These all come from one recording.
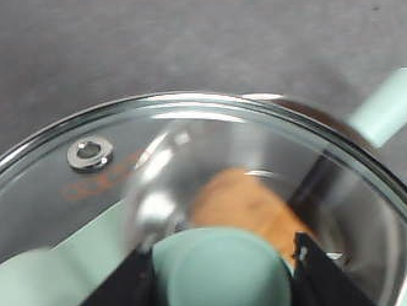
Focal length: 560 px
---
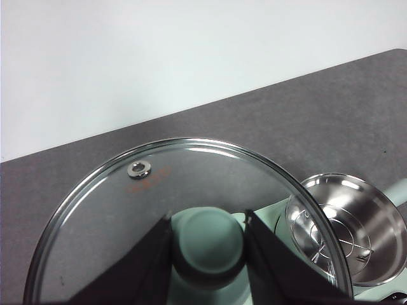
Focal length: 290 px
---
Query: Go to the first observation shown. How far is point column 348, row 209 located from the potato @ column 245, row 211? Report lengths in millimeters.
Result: 32
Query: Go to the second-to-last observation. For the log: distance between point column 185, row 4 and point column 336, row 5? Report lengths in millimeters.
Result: 153
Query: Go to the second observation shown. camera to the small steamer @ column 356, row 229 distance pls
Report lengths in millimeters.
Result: 408
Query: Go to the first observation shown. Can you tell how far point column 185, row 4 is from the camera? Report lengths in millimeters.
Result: 549
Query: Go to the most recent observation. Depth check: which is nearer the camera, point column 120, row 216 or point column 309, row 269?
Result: point column 309, row 269
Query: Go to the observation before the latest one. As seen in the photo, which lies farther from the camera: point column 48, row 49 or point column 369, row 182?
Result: point column 48, row 49
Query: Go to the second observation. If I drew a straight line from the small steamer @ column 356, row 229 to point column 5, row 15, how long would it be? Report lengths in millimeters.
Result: 585
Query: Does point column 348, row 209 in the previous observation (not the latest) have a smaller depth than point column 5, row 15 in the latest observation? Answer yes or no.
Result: yes
